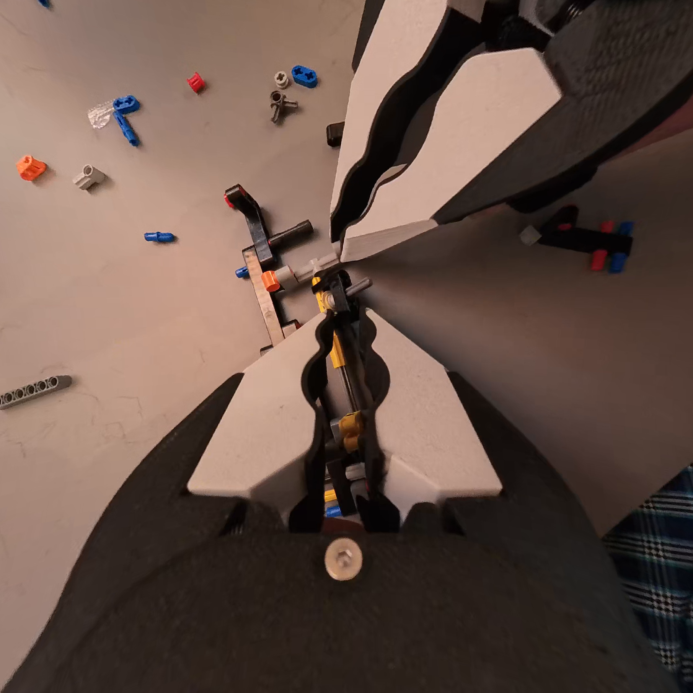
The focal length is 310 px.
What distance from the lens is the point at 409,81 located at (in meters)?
0.093

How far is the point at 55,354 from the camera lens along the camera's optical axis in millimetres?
192

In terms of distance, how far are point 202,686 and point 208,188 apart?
21.0cm

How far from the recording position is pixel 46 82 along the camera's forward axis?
206 mm

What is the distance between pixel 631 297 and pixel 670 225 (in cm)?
3.8

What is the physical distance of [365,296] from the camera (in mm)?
166

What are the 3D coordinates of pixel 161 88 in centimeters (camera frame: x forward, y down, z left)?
(19.3, -16.2, 11.6)

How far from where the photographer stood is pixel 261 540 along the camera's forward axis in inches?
2.02

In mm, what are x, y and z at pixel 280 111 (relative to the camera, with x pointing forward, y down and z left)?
(175, -134, 38)

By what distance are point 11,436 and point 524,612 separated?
27.8 cm

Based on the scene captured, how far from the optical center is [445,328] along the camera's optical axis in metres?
0.159

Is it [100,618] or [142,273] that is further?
[142,273]

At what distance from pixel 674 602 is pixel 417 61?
0.230 m

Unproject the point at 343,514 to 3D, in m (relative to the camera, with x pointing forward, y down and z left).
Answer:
(0.151, 0.083, 0.001)

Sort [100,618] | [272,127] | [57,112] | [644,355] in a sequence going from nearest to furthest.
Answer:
[100,618] → [644,355] → [272,127] → [57,112]

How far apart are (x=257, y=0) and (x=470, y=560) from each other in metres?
0.290

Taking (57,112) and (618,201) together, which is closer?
(618,201)

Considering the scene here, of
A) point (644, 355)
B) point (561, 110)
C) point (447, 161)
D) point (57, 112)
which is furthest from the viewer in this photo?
point (57, 112)

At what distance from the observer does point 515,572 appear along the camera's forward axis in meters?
0.048

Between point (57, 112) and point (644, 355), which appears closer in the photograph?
point (644, 355)

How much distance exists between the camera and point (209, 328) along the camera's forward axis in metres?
0.179

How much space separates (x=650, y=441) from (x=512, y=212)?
12.6 cm

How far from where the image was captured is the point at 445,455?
70mm
